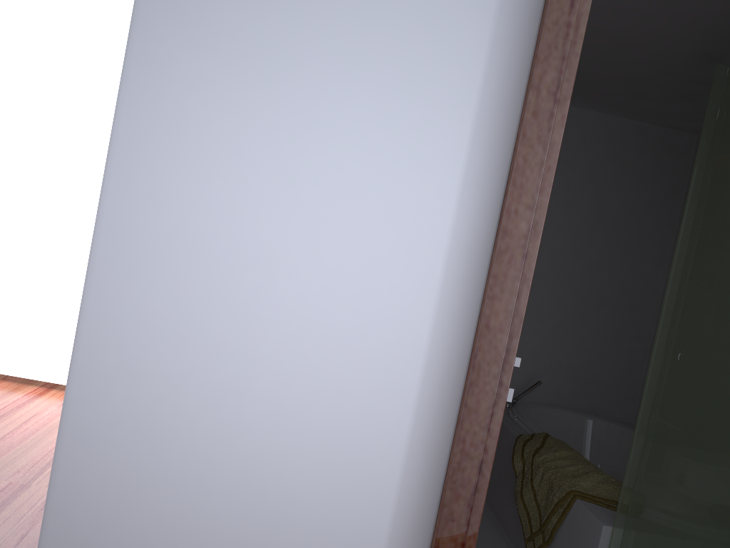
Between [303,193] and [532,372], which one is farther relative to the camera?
[532,372]

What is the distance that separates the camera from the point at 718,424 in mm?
1822

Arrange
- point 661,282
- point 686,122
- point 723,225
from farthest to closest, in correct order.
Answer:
point 661,282 > point 686,122 > point 723,225

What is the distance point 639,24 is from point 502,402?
2005mm

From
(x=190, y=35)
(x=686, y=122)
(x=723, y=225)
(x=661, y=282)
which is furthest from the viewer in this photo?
(x=661, y=282)

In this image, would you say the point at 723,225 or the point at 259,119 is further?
the point at 723,225

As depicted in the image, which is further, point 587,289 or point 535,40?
point 587,289

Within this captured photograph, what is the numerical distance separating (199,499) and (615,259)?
340 cm

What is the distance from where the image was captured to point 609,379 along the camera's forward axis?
4.03 metres

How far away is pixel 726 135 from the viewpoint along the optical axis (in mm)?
2043

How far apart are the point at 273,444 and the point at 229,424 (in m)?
0.09

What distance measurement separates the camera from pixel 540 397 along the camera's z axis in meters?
4.00

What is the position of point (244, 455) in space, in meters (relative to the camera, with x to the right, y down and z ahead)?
(-0.23, 0.35, 1.21)

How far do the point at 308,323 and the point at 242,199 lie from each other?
10.4 inches

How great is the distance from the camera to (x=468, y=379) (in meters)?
1.19

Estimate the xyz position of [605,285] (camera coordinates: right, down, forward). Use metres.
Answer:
(1.52, 0.07, 3.99)

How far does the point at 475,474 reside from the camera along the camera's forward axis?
3.92ft

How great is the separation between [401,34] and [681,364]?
58.6 inches

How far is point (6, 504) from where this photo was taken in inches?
95.5

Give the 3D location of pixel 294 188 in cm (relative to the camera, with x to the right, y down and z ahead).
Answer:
(-13, -16, 118)

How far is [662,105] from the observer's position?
352 cm

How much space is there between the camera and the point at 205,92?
1.16 metres

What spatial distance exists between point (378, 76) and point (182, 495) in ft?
2.87
